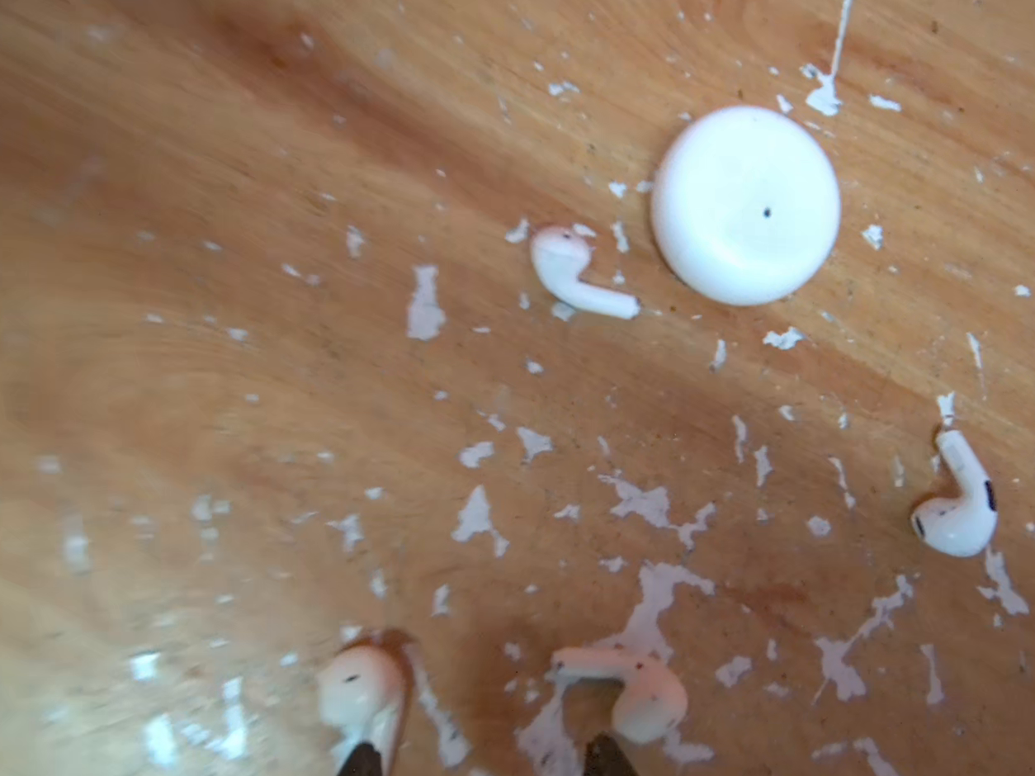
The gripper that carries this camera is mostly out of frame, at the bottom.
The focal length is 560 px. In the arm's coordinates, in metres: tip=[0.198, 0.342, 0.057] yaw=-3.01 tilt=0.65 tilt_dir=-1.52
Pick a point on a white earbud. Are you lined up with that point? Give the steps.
White earbud: at (952, 522)
Spot straight below the gripper: (468, 702)
Error right in the picture ≈ 0.126 m
Error up in the picture ≈ 0.041 m
Picture right, in the arm's axes = (cos(yaw), sin(yaw)) = (cos(-3.01), sin(-3.01)) = (-0.991, -0.131)
Picture up, in the arm's axes = (-sin(yaw), cos(yaw)) = (0.131, -0.991)
Move = error right × picture right + error up × picture up = 0.126 × (-0.991, -0.131) + 0.041 × (0.131, -0.991) = (-0.119, -0.057) m
New position = tip + move = (0.198, 0.342) + (-0.119, -0.057) = (0.079, 0.285) m
Length of the move = √((-0.119)² + (-0.057)²) = 0.132 m
Lined up (within 0.02 m)? 0.132 ≥ 0.02, so no
